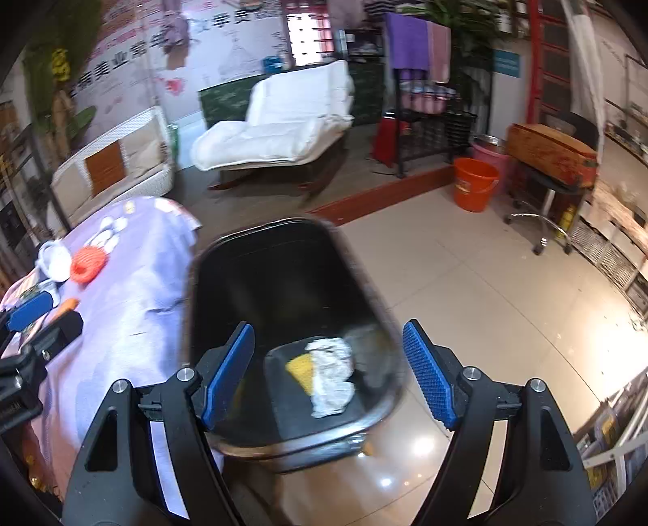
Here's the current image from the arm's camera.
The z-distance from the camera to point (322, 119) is 1.01 m.
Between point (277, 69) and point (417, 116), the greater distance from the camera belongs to point (277, 69).
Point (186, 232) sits 0.40 m from the camera.
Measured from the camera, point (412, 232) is 1.24 m away.
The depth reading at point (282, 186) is 1.42 m.
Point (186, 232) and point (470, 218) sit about 1.41 m from each other.
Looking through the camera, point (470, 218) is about 1.28 m away.
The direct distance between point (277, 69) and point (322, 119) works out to 1.55 m.
